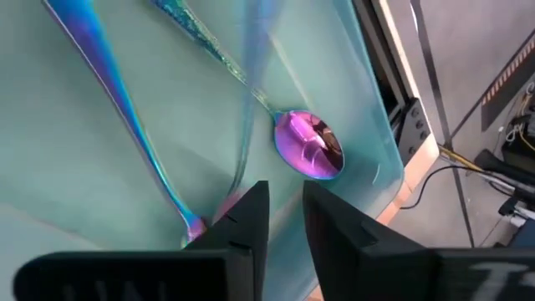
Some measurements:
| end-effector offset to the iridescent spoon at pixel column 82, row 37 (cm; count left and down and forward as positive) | 9.6, -6.1, 4.0 |
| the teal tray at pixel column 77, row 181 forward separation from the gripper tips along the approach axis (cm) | 3.6 |
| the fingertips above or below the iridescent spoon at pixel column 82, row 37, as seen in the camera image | below |
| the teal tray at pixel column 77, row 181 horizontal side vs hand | left |
